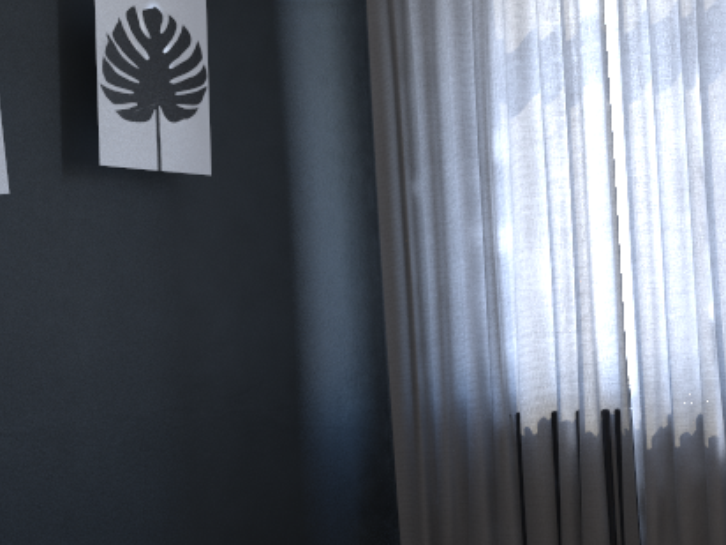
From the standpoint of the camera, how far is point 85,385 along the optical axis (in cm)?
449

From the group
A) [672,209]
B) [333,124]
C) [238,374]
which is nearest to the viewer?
[672,209]

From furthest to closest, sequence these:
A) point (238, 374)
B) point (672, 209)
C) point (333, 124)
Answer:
point (333, 124)
point (238, 374)
point (672, 209)

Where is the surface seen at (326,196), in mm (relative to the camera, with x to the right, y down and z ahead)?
(-121, -248, 5216)

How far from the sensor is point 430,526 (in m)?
4.96

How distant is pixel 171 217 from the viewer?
477 cm

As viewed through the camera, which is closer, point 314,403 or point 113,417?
point 113,417

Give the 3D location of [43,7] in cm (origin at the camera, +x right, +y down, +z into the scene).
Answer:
(-92, -75, 453)

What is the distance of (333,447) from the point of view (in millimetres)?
5131

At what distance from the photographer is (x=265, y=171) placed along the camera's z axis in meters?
5.04

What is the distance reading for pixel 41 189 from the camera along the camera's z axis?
446 centimetres

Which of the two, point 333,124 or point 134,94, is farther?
point 333,124

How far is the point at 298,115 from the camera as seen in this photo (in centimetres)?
516

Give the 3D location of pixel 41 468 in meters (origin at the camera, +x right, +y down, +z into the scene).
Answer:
(-0.91, 0.55, 4.36)

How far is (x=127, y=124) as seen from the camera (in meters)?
4.55

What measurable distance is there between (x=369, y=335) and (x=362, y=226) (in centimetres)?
37

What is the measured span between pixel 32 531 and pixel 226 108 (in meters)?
1.48

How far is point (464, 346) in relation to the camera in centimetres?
489

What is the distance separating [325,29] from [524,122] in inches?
36.2

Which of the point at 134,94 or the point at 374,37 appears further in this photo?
the point at 374,37

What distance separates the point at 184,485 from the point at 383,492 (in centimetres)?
84

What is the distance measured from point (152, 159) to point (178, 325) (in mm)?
512

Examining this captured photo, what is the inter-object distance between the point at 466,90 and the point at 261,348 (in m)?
1.02
